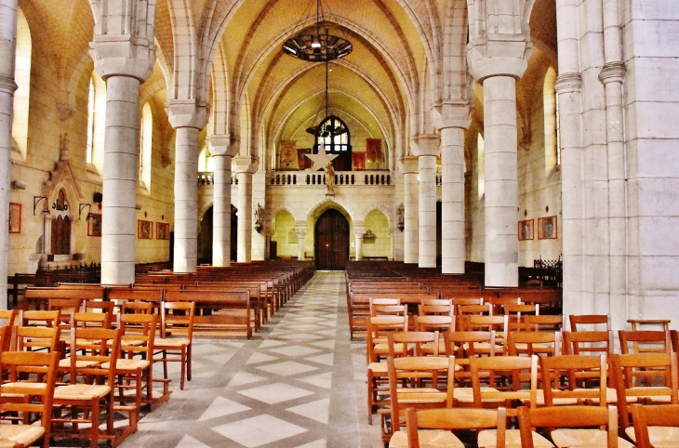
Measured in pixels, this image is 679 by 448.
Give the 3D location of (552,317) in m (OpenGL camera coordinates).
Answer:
(2.27, -1.00, -5.44)

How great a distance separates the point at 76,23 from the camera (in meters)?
16.8

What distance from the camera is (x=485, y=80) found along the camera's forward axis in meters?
9.70

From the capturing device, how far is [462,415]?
2.22 meters

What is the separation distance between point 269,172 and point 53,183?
561 inches

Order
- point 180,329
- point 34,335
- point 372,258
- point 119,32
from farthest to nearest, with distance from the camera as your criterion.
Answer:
point 372,258
point 119,32
point 180,329
point 34,335

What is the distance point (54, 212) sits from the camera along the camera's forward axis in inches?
684

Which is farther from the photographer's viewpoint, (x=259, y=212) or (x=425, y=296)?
(x=259, y=212)

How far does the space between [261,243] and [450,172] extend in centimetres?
1722

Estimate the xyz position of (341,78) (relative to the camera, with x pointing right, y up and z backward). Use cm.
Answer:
(13, 843, -2950)

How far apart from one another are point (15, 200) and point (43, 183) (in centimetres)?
169

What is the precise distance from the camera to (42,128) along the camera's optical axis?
54.8 feet

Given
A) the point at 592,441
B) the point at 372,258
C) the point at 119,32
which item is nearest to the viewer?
the point at 592,441

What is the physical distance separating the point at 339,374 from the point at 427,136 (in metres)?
13.6

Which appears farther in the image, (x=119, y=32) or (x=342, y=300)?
(x=342, y=300)

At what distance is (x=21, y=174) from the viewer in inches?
619

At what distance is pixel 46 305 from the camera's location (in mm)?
9742

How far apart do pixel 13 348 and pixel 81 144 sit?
16836mm

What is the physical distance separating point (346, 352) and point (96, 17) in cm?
894

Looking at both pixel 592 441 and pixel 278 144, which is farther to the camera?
pixel 278 144

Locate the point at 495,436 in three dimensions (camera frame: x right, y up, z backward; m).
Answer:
(0.93, -1.26, -3.03)

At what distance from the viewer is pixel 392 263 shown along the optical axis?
23.3 meters

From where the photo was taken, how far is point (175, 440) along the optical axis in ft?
13.5
